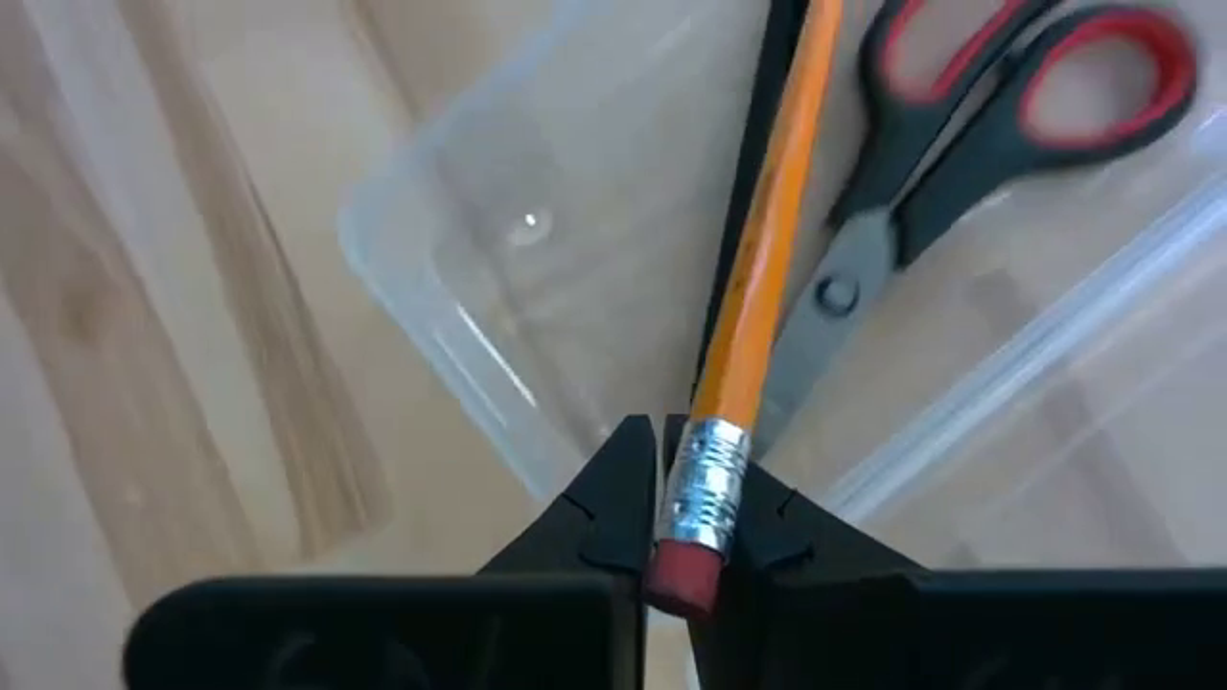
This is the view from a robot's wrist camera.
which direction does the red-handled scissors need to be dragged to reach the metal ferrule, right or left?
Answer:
Left.
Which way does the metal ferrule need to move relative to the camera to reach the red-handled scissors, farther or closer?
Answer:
Farther.
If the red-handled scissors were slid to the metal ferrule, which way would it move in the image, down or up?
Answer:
Down.
